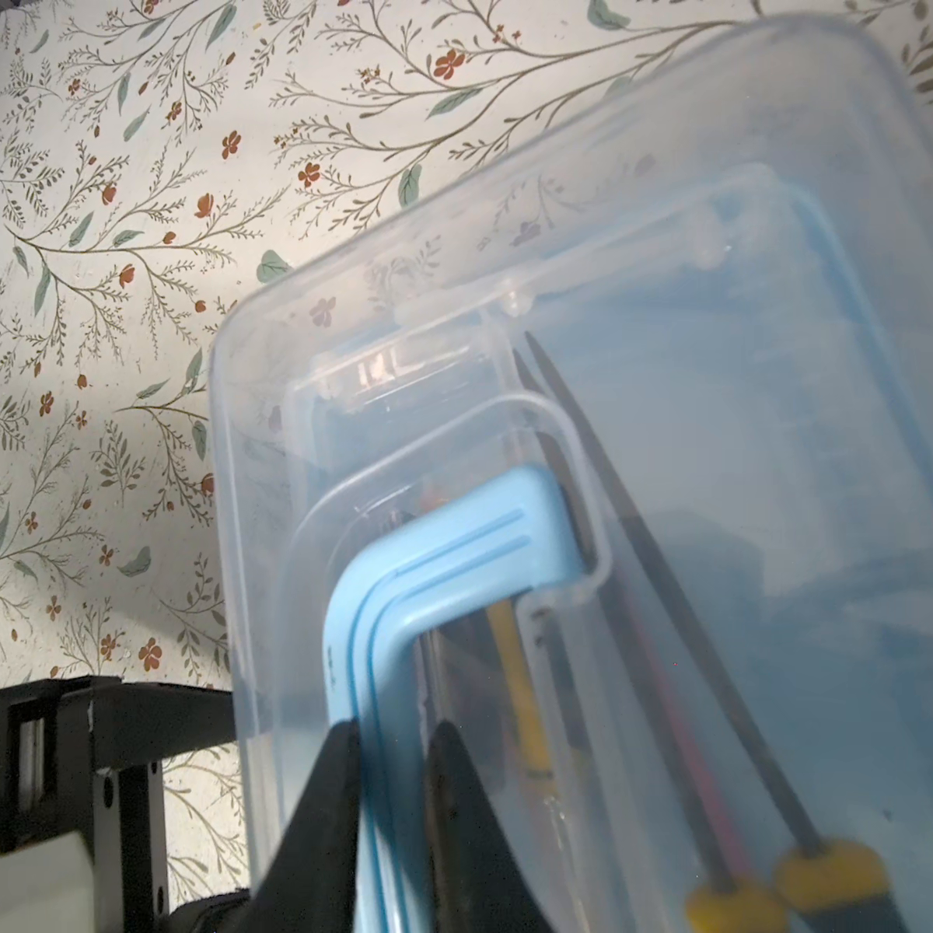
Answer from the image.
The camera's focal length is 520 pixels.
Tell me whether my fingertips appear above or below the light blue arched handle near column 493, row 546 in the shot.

In the shot, the fingertips are below the light blue arched handle near column 493, row 546.

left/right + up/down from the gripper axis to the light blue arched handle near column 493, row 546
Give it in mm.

It's 19 millimetres to the right and 31 millimetres up in the gripper's frame.

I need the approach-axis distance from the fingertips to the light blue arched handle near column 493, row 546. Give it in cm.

Still 1.5 centimetres.

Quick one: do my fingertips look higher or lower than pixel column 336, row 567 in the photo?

The fingertips are lower in the photo.

